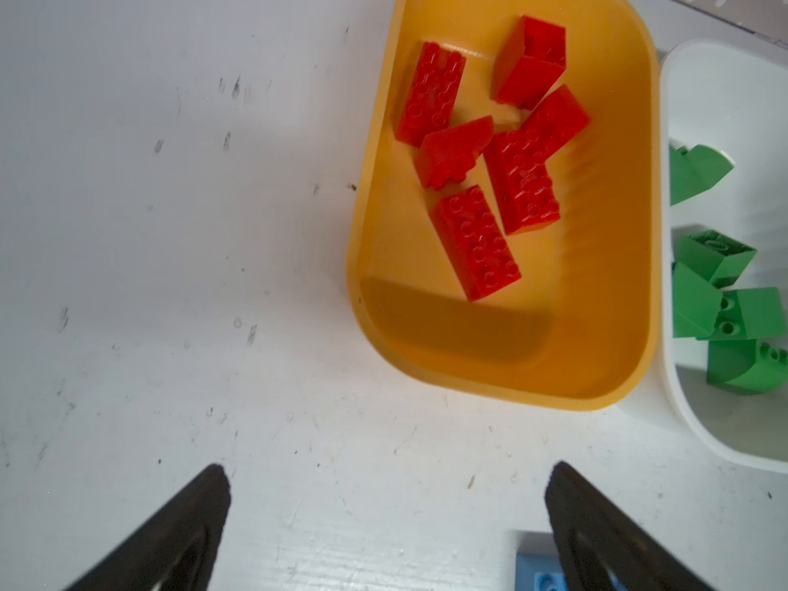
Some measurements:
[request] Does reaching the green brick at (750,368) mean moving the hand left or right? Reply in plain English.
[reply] Pretty sure it's right.
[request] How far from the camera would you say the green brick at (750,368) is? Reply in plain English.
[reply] Estimated at 22.3 cm.
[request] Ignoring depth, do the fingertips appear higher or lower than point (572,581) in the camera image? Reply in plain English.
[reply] The fingertips are higher in the camera image.
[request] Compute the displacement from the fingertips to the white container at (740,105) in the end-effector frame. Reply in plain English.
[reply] 27.1 cm to the right, 9.1 cm up and 21.6 cm forward in the gripper frame.
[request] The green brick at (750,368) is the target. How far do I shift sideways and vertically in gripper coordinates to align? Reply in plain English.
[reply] Aligning the claw with the green brick at (750,368) in the tool frame takes 24.8 cm to the right and 5.8 cm down.
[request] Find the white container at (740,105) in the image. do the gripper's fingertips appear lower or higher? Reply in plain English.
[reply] The gripper's fingertips are lower in the image.
